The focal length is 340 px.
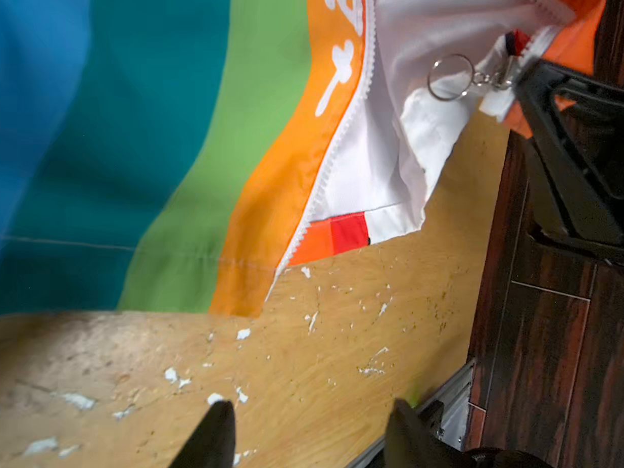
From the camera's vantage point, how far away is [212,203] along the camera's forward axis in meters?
0.123

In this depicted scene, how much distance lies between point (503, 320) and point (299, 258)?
1.855ft

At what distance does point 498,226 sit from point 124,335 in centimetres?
64.7

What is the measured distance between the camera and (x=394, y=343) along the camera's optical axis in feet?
1.059

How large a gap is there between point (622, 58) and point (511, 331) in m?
0.445

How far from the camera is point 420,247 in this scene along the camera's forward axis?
335 mm

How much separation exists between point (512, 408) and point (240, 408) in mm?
607

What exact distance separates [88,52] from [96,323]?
7.9 centimetres

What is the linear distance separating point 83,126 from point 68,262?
0.039m

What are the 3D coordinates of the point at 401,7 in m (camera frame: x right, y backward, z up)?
(0.047, -0.180, 0.112)

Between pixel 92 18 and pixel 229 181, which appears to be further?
pixel 229 181

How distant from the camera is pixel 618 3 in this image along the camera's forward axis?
0.543 meters

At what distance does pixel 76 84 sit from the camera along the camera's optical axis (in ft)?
0.238

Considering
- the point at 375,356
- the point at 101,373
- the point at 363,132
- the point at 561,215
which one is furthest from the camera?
the point at 375,356

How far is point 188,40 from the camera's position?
9.1 cm

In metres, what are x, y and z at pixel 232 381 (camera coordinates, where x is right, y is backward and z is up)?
(-0.039, -0.165, -0.067)

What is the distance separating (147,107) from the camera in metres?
0.086

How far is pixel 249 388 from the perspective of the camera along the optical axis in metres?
0.176

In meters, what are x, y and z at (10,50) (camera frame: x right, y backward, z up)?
(-0.058, -0.064, 0.033)

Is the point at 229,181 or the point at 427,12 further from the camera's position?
the point at 427,12

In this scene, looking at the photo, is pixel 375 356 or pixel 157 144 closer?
pixel 157 144

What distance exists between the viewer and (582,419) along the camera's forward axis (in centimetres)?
54.0

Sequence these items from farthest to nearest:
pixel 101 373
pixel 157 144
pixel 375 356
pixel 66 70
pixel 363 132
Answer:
pixel 375 356
pixel 363 132
pixel 101 373
pixel 157 144
pixel 66 70
